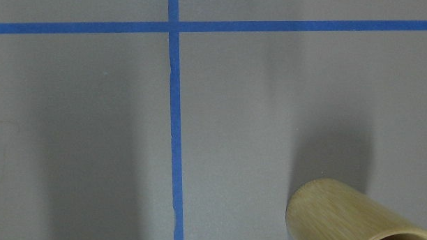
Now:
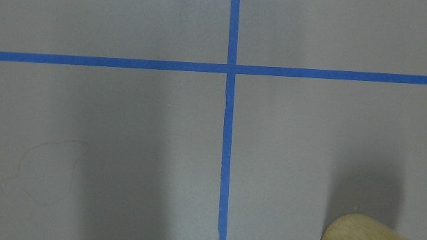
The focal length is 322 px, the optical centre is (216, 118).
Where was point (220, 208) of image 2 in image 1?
[174, 184]
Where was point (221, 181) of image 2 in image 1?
[172, 154]
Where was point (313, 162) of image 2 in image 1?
[273, 125]
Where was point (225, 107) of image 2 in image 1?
[170, 71]
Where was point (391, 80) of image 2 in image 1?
[354, 28]
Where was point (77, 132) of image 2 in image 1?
[5, 111]
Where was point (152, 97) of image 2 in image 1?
[86, 65]
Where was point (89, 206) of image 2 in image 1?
[28, 192]
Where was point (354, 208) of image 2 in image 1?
[321, 173]
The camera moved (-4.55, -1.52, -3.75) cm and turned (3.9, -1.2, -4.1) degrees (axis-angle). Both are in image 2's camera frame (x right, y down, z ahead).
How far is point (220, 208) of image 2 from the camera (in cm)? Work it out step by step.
Same point in image 1: (174, 184)
Lens distortion: small
Corrected for the turn = (174, 184) rotated by (-3.9, 1.2, 4.1) degrees = (175, 204)
Parallax in x = 175 - 220 = -45 px
Pixels from centre = 175 - 216 = -41 px
Depth = (focal length * move right - pixels from centre * move ahead) / parallax = (322 * (-4.55) - (-41) * (-3.75)) / (-45) = (-1465.1 - 153.75) / (-45) = -1618.85 / (-45) = 36.0 cm
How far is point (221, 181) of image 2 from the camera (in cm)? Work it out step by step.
Same point in image 1: (172, 154)
Lens distortion: small
Corrected for the turn = (172, 154) rotated by (-3.9, 1.2, 4.1) degrees = (175, 173)
Parallax in x = 175 - 221 = -46 px
Pixels from centre = 175 - 216 = -41 px
Depth = (focal length * move right - pixels from centre * move ahead) / parallax = (322 * (-4.55) - (-41) * (-3.75)) / (-46) = (-1465.1 - 153.75) / (-46) = -1618.85 / (-46) = 35.2 cm
